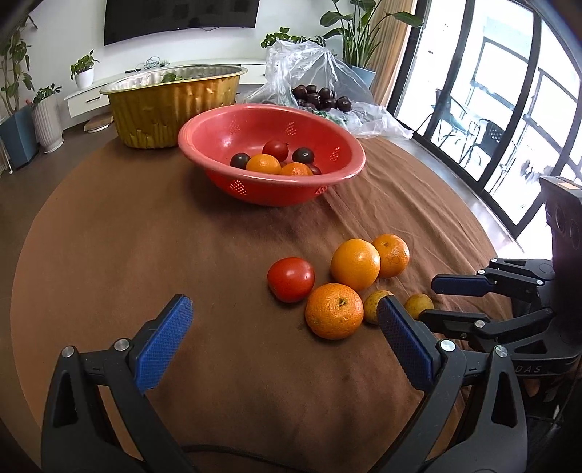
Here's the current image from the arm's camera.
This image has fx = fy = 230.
> Which horizontal direction in the frame leads the tomato at x=291, y=278 to the gold foil tub at x=170, y=109?
1: right 2: left
2
> Pick farther or closer: relative to the camera, which way must the gold foil tub at x=170, y=109 move to reach the tomato at x=291, y=278?
1: closer 2: farther
1
> Is the width of the tomato at x=291, y=278 smaller than 0.02 m?
1: Yes 2: No
2
> Down or up: in the picture, where is the tomato at x=291, y=278 compared with the gold foil tub at x=170, y=109?
1: down 2: up
1
